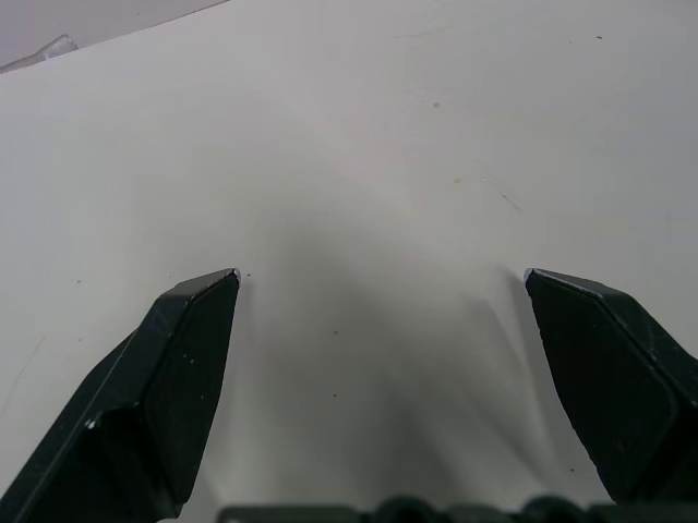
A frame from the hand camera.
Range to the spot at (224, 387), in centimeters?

Approx. 10.0cm.

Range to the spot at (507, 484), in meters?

Approx. 0.087m.

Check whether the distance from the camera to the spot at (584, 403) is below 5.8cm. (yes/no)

No.

